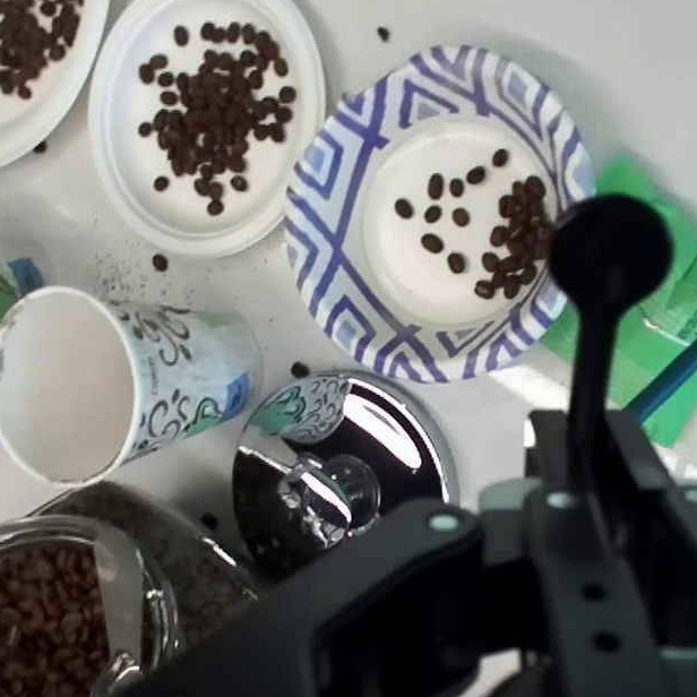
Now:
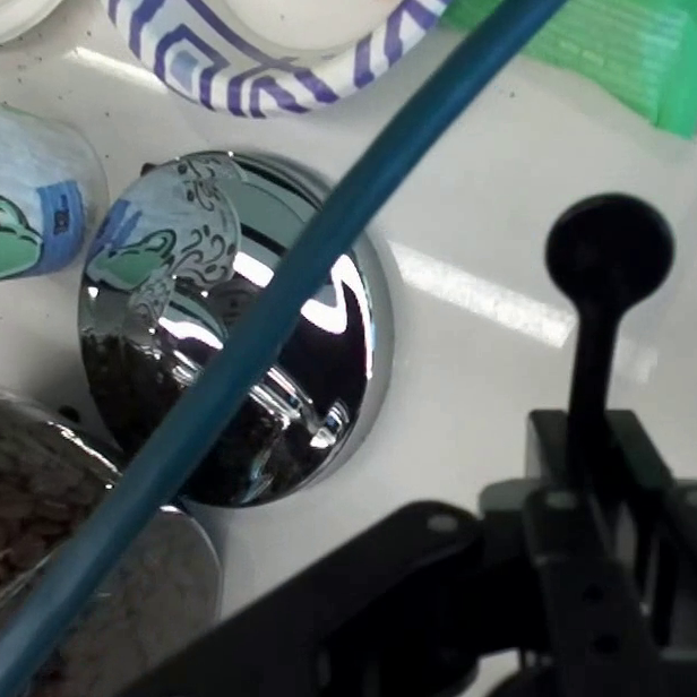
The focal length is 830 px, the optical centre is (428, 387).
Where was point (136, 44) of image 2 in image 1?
[314, 311]
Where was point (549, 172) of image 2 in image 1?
hidden
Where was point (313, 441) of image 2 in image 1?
hidden
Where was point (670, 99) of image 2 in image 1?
[663, 423]
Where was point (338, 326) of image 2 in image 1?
hidden
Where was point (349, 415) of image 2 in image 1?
hidden
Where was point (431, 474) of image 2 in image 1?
hidden
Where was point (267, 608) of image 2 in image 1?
on the gripper
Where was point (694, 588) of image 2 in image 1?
on the gripper
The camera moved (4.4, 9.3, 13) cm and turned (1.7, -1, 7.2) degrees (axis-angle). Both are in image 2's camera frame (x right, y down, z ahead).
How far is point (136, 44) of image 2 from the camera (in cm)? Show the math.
In image 1: (314, 311)
Lens distortion: small
Without the rotation = (314, 311) rotated by (-1.7, 1, -7.2) degrees = (322, 350)
Disparity in y = 350 - 44 = 306 px
Pixels from centre = 350 - 387 = -37 px
Depth = (focal length * move down - pixels from centre * move ahead) / disparity = (830 * 9.3 - (-37) * 13) / 306 = (7719 - (-481)) / 306 = 8200 / 306 = 26.8 cm
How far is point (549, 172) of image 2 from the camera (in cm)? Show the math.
In image 1: hidden, so can't triangulate
Estimated depth ~ 25.9 cm
